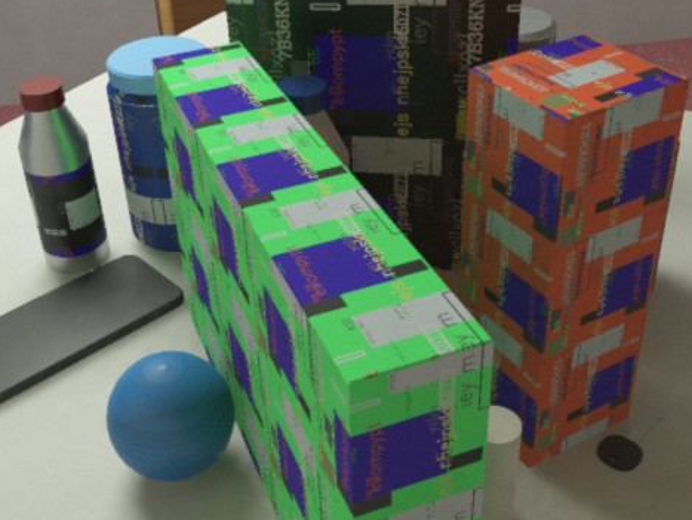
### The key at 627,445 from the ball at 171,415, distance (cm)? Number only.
25.3

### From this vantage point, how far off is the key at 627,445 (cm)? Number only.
53.8

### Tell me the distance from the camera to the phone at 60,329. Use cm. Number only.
62.2

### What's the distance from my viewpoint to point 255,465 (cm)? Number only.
53.0

